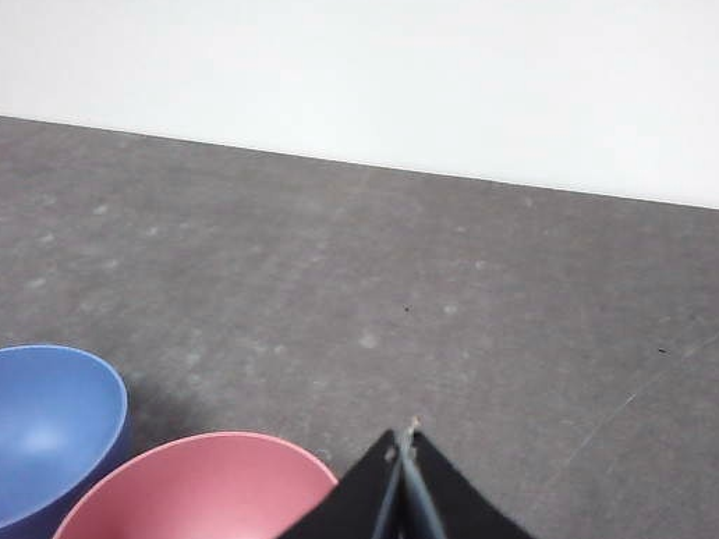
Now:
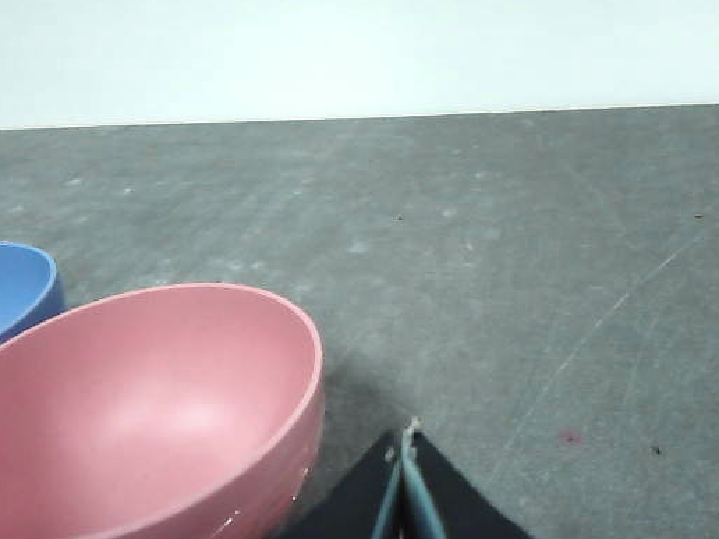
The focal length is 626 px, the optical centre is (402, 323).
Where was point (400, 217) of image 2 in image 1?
[407, 308]
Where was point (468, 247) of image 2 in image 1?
[465, 355]
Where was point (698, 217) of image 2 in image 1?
[661, 352]
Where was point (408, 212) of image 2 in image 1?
[415, 303]
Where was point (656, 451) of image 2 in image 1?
out of view
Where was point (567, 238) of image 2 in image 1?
[550, 359]
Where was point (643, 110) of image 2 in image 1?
[631, 204]
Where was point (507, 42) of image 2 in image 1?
[519, 122]
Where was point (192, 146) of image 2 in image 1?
[213, 179]
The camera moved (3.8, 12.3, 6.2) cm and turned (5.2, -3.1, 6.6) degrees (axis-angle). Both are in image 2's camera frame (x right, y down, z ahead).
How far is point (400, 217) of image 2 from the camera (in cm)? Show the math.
Match in image 1: (407, 308)
Lens distortion: small
Without the rotation = (407, 308) rotated by (-5.2, 3.1, -6.6) degrees = (442, 362)
Parallax in y = 362 - 217 = 145 px
Pixels from centre = 362 - 323 = 39 px
Depth = (focal length * move down - pixels from centre * move ahead) / parallax = (626 * 12.3 - 39 * 6.2) / 145 = (7699.8 - 241.8) / 145 = 7458 / 145 = 51.4 cm
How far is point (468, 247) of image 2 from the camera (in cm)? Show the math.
Match in image 1: (465, 355)
Lens distortion: small
Without the rotation = (465, 355) rotated by (-5.2, 3.1, -6.6) degrees = (507, 403)
Parallax in y = 403 - 247 = 156 px
Pixels from centre = 403 - 323 = 80 px
Depth = (focal length * move down - pixels from centre * move ahead) / parallax = (626 * 12.3 - 80 * 6.2) / 156 = (7699.8 - 496) / 156 = 7203.8 / 156 = 46.2 cm
